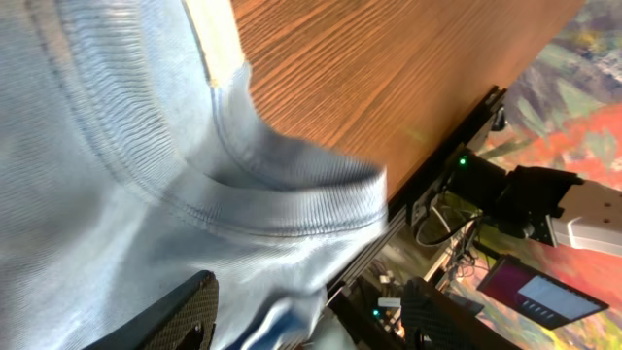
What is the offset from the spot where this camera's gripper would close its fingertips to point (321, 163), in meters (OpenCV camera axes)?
(0.006, -0.040, 0.069)

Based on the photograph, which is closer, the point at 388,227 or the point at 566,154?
the point at 388,227

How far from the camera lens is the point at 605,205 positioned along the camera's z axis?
0.317 meters

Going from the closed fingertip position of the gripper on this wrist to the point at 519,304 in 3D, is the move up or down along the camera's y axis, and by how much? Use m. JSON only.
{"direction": "down", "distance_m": 0.604}

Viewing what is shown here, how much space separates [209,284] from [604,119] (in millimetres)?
1161

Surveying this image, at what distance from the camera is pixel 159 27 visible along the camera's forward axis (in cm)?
11.0

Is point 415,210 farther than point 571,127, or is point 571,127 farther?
point 571,127

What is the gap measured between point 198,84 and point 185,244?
79mm

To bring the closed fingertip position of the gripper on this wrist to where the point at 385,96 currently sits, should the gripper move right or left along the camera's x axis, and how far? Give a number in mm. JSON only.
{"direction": "right", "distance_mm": 62}

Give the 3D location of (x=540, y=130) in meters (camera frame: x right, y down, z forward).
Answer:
(0.757, -0.150, 1.035)

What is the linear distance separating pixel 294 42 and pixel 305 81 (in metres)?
0.026

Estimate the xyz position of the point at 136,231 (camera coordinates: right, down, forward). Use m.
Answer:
(-0.079, 0.025, 0.142)

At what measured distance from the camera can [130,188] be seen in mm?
130

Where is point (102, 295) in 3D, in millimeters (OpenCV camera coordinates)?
(-97, 55, 145)

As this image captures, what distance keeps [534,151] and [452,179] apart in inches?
35.91

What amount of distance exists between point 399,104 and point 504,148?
111.5cm

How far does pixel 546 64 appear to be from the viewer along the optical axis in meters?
0.863

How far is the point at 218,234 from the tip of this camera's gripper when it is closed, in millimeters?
82

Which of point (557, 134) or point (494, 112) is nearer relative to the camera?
point (494, 112)

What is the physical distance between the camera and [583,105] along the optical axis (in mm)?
879

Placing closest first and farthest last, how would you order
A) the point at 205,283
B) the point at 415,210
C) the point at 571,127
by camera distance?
the point at 205,283 < the point at 415,210 < the point at 571,127

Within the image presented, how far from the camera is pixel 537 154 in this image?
111.0 cm

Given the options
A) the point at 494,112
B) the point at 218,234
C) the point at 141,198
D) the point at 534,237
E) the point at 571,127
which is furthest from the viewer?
the point at 571,127

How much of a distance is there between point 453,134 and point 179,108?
0.414 meters

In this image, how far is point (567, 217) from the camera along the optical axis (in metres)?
0.324

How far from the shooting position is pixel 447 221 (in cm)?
47.1

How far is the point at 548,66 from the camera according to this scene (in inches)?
33.92
